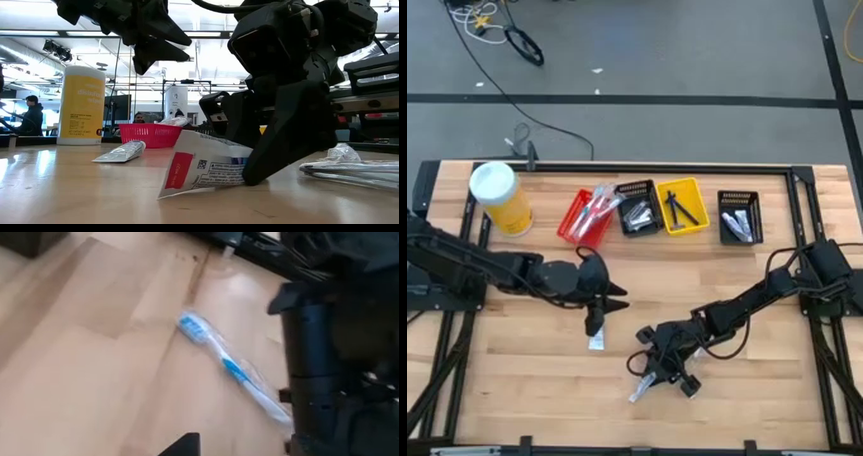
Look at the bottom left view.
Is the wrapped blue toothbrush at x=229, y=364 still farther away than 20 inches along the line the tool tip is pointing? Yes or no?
no
